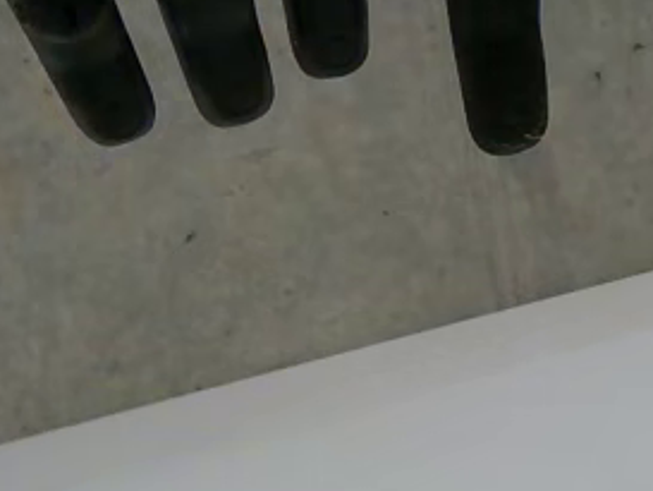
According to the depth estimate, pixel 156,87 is 625 millimetres from the camera.
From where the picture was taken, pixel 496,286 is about 679 millimetres away.
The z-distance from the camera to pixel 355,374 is 578 millimetres.
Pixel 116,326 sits 630 millimetres from the camera.
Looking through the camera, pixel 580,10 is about 678 millimetres away.
